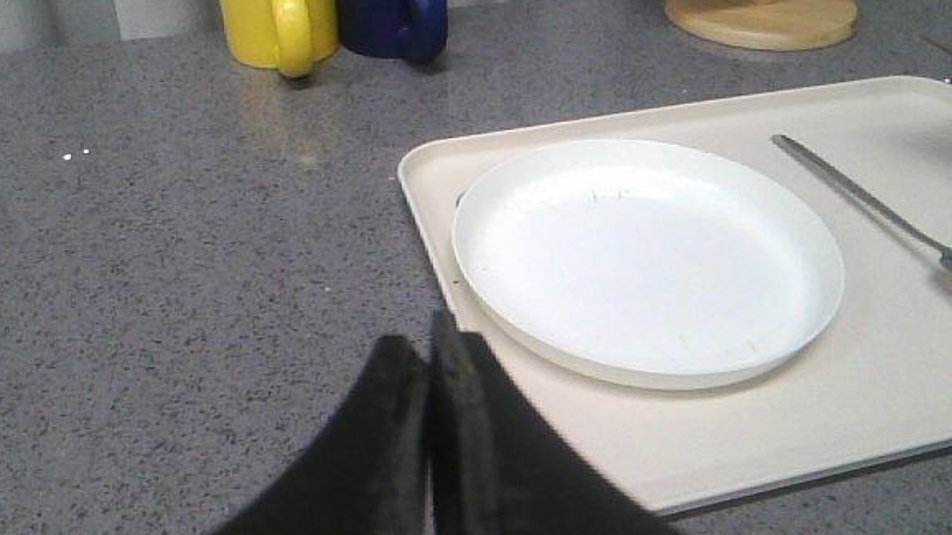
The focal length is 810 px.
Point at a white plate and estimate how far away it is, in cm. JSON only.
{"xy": [646, 264], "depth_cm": 40.6}
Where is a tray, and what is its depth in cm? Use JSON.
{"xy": [862, 397], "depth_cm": 33.7}
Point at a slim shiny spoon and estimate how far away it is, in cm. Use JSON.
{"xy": [784, 142], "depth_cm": 49.8}
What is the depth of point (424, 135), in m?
0.525
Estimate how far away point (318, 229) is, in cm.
44.4
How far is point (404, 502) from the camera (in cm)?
8.3
